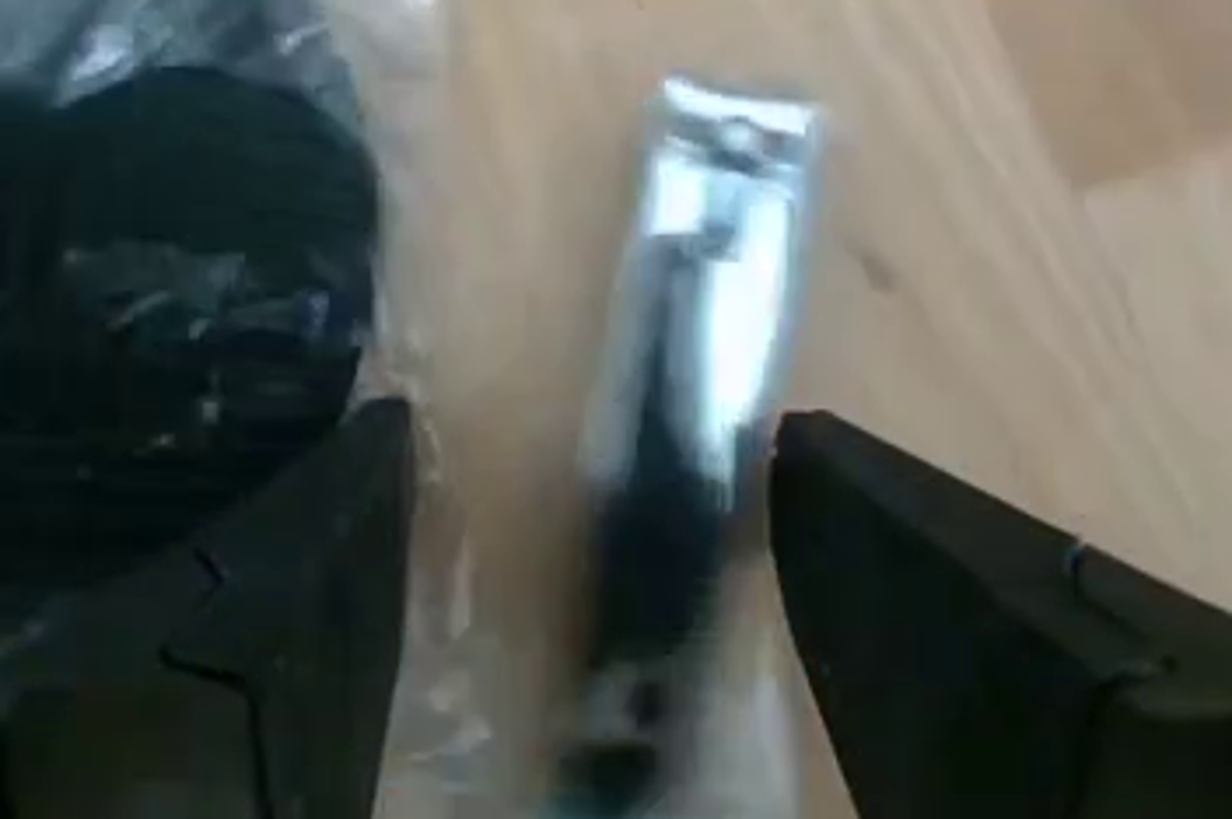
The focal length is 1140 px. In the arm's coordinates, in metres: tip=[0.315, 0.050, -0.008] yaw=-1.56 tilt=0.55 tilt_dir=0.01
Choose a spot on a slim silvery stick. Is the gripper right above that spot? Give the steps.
Slim silvery stick: at (691, 376)
Where the gripper would land: (584, 449)
Offset right in the picture ~ 0.009 m
Offset up in the picture ~ 0.006 m
Picture right, in the arm's axes = (cos(yaw), sin(yaw)) = (cos(-1.56), sin(-1.56)) = (0.011, -1.000)
Picture up, in the arm's axes = (-sin(yaw), cos(yaw)) = (1.000, 0.011)
Move = offset right * picture right + offset up * picture up = 0.009 * (0.011, -1.000) + 0.006 * (1.000, 0.011) = (0.006, -0.009) m
New position = tip + move = (0.315, 0.050) + (0.006, -0.009) = (0.321, 0.041) m
Length of the move = sqrt(0.006**2 + (-0.009)**2) = 0.011 m
Lined up (within 0.02 m)? 0.011 < 0.02, so yes
